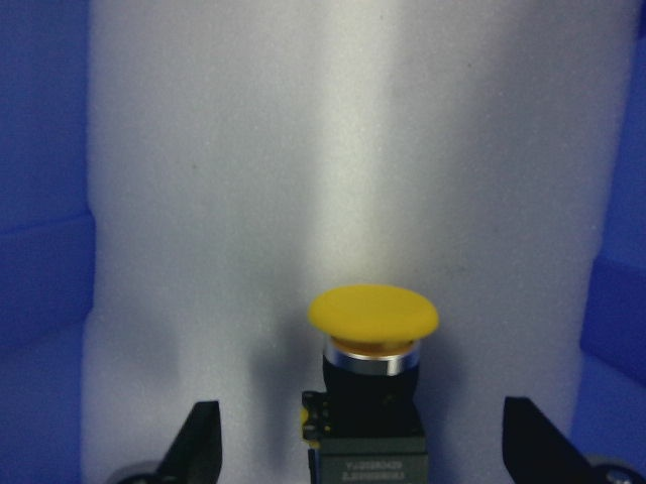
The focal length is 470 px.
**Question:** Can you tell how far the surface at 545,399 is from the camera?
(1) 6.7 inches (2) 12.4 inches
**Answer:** (1)

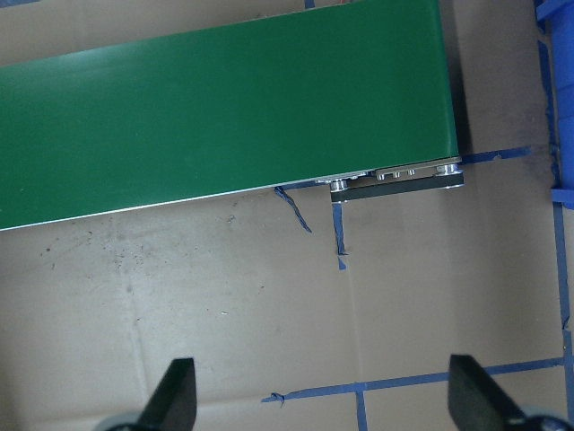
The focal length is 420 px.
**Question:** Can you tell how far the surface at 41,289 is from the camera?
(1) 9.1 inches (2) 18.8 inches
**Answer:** (2)

